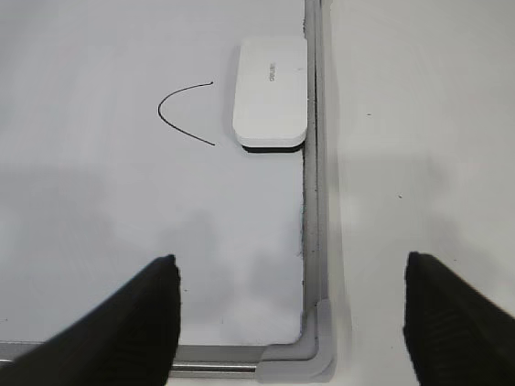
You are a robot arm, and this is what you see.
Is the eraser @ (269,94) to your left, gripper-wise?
Yes
